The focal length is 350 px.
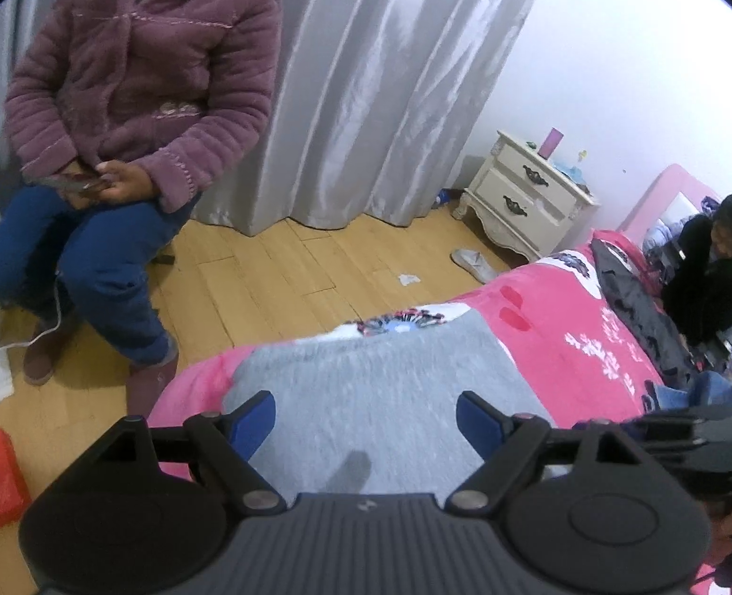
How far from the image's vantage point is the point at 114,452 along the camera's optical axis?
0.069m

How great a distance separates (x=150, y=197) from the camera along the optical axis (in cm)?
45.0

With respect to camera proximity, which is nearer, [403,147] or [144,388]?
[144,388]

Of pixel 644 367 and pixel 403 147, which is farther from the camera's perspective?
pixel 403 147

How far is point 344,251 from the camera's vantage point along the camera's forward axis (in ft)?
4.088

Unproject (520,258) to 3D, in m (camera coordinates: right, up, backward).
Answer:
(0.781, 0.201, -1.670)

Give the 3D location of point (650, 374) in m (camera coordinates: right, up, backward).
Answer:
(0.580, -0.148, -0.533)

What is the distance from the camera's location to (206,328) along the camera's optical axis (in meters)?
0.824

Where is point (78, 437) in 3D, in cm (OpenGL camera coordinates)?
(-59.2, -28.0, -50.3)

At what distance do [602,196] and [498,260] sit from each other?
716 millimetres

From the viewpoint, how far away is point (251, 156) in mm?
948

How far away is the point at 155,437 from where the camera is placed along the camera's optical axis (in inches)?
3.16

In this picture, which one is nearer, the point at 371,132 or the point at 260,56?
the point at 260,56

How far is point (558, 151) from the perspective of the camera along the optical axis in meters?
1.580

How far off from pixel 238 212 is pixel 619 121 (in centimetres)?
183.9

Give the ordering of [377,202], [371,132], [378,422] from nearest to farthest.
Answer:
[378,422] → [371,132] → [377,202]

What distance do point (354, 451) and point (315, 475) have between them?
29mm

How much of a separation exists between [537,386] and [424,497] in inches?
14.70

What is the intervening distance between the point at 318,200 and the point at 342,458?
1117 mm

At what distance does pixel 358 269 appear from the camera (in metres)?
1.205

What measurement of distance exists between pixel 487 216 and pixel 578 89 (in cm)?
88.9

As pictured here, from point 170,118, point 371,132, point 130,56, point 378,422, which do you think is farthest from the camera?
point 371,132

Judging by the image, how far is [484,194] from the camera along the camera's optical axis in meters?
1.607
